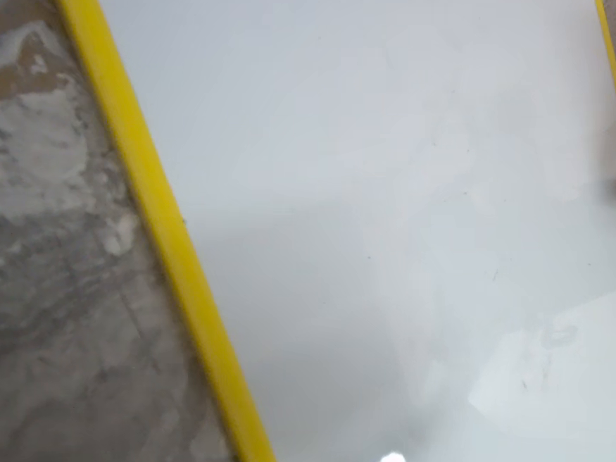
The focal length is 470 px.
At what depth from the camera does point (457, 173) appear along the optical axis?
0.142 metres

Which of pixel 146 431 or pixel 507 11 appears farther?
pixel 507 11

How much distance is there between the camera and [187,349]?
0.100 metres

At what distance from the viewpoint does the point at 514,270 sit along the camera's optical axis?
0.484 feet

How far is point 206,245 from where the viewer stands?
0.343 ft

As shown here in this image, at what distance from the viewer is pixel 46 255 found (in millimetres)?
93

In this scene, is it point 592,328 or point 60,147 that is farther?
point 592,328

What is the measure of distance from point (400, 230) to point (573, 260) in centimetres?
8.6

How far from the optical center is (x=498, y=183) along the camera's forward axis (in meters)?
0.150

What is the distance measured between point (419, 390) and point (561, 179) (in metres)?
0.102

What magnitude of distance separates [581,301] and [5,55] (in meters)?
0.174

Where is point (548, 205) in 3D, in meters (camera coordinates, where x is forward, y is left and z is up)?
(0.162, -0.089, 0.010)

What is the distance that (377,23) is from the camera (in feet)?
0.446

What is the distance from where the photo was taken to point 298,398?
10.7cm

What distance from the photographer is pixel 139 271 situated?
0.099 meters

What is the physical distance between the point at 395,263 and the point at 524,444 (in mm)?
74

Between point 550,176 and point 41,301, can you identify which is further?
point 550,176

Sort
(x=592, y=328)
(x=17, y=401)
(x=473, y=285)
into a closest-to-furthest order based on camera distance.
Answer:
1. (x=17, y=401)
2. (x=473, y=285)
3. (x=592, y=328)

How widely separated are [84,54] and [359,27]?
0.064 meters

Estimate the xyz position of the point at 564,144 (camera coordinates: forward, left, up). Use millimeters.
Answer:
(174, -102, 33)

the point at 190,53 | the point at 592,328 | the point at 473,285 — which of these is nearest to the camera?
the point at 190,53

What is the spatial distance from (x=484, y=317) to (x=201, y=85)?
95mm

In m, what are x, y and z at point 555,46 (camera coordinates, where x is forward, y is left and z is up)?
(0.181, -0.101, 0.072)
